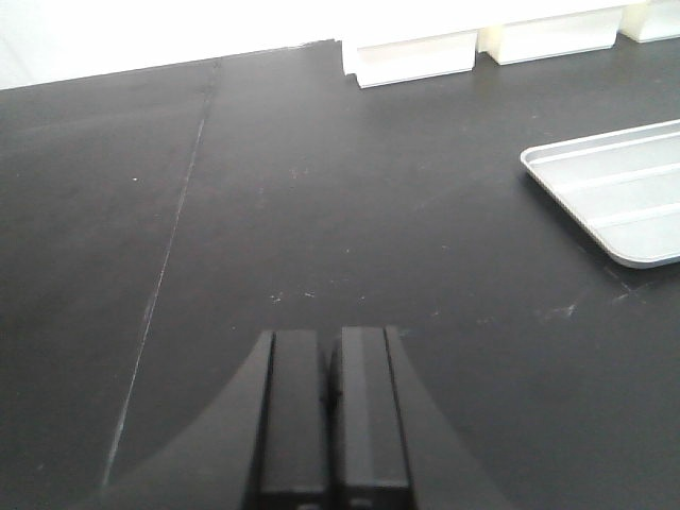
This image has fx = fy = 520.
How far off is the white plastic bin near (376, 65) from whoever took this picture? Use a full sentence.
The z-distance from the camera to the white plastic bin near (376, 65) is 571 mm.
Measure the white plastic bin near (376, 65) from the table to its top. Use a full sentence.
In this pose, the height of the white plastic bin near (376, 65) is 42 mm.
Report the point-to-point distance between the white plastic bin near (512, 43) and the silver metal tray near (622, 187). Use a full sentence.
Going straight from the white plastic bin near (512, 43) to the silver metal tray near (622, 187) covers 267 mm.
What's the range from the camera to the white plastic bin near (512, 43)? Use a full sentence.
Measured from the camera, the white plastic bin near (512, 43) is 570 mm away.
